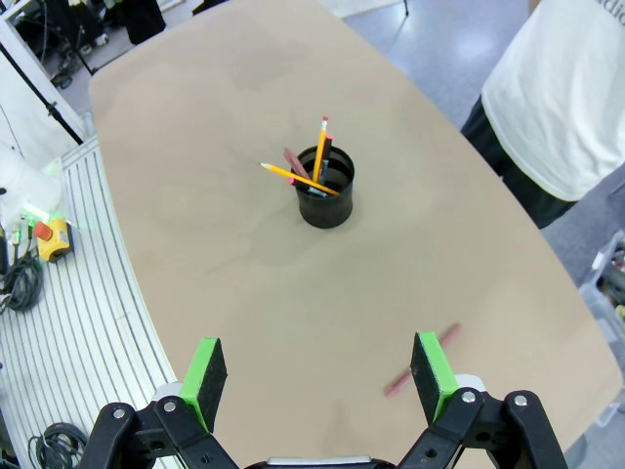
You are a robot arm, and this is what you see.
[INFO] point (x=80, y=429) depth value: 56 centimetres.
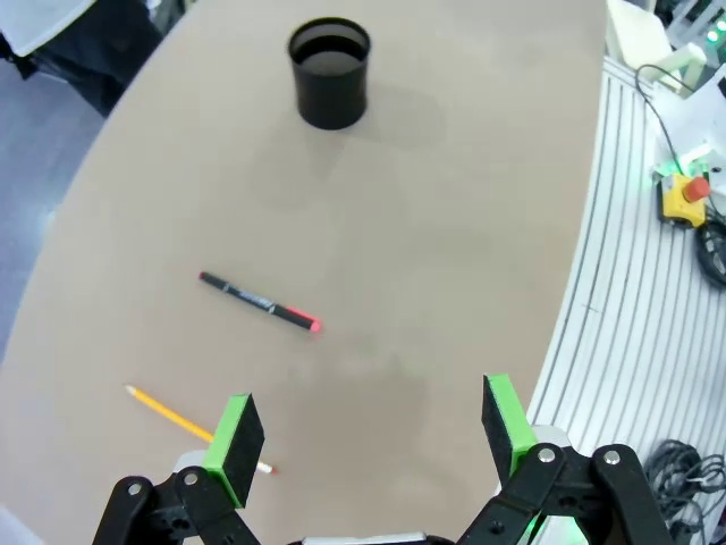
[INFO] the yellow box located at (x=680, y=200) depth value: 53 centimetres.
